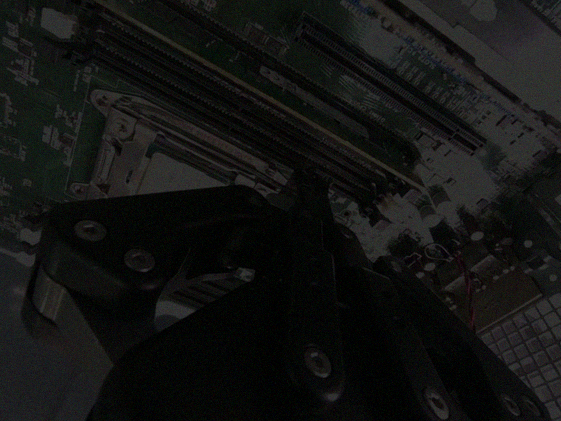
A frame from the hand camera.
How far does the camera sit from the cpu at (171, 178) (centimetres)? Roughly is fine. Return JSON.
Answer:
{"estimate_cm": 16}
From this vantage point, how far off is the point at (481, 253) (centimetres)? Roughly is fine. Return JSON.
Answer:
{"estimate_cm": 18}
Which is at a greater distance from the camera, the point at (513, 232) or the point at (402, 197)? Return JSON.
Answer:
{"estimate": "point at (513, 232)"}
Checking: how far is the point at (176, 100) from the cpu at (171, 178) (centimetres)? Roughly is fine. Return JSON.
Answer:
{"estimate_cm": 4}
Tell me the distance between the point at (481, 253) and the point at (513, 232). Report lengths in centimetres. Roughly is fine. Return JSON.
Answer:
{"estimate_cm": 2}
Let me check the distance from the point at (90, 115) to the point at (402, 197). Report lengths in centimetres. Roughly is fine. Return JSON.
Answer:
{"estimate_cm": 14}
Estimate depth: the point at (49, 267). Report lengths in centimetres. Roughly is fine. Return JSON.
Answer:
{"estimate_cm": 7}
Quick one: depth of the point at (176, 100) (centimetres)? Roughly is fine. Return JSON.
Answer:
{"estimate_cm": 14}
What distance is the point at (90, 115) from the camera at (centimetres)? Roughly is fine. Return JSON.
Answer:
{"estimate_cm": 15}
